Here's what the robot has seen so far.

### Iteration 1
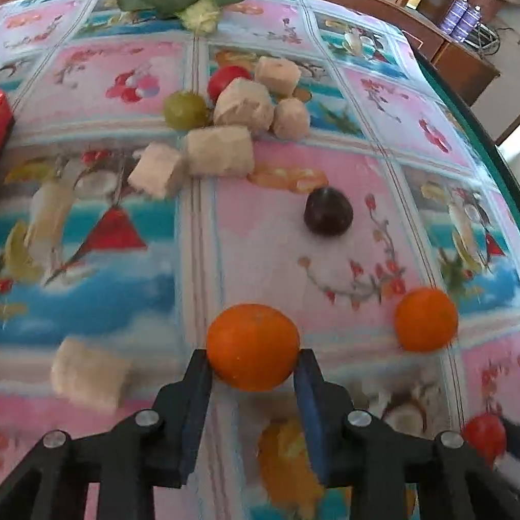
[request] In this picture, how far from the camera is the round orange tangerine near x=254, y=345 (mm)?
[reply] 105 millimetres.
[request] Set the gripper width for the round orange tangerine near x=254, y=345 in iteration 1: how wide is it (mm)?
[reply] 34 millimetres.

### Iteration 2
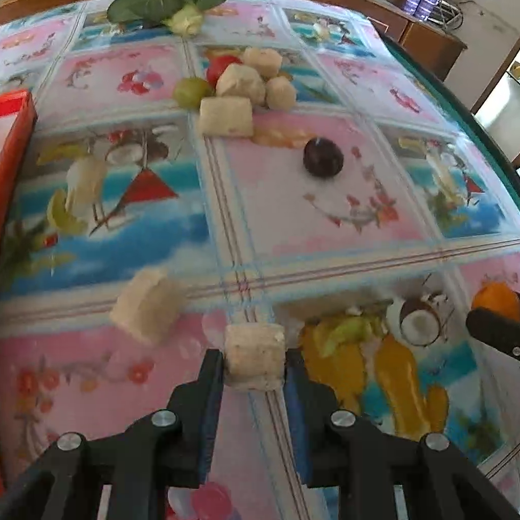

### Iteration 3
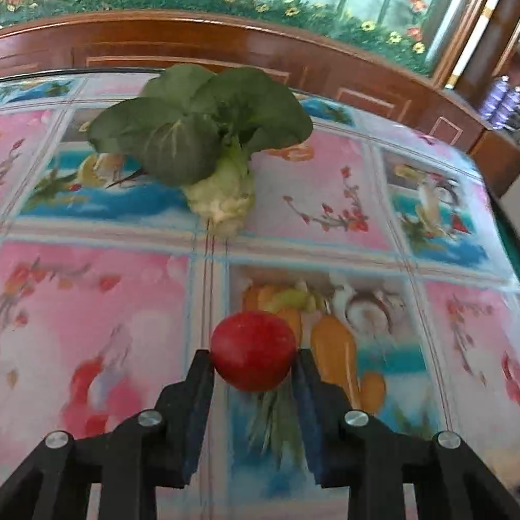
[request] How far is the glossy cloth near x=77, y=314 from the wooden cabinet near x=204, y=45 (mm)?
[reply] 956 millimetres.
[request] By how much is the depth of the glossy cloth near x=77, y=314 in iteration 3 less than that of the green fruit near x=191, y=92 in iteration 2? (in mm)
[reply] 49 millimetres.
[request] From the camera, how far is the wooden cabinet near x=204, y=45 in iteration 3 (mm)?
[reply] 761 millimetres.
